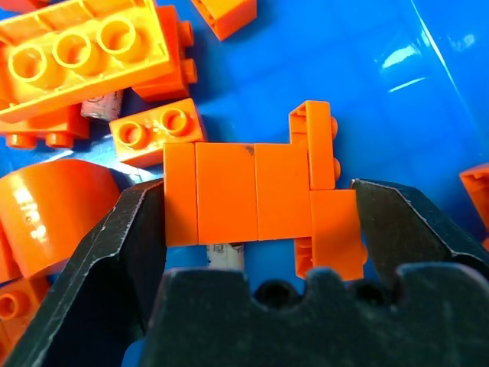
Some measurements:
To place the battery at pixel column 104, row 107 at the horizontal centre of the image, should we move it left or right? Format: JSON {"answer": "right"}
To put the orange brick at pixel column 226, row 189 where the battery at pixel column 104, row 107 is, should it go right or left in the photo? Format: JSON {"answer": "left"}
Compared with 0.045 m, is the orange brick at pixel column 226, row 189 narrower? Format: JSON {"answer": true}
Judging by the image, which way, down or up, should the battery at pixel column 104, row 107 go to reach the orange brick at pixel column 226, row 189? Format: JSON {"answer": "down"}
